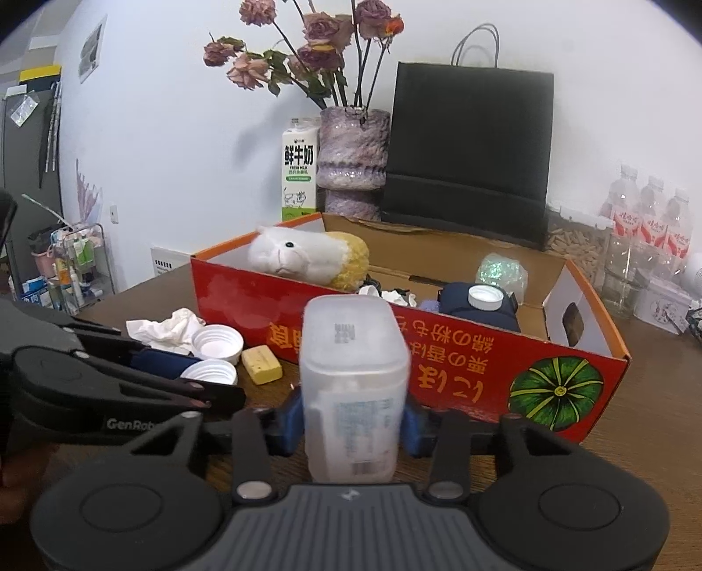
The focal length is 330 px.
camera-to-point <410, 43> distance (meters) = 0.453
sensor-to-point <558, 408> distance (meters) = 0.165
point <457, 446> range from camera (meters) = 0.074
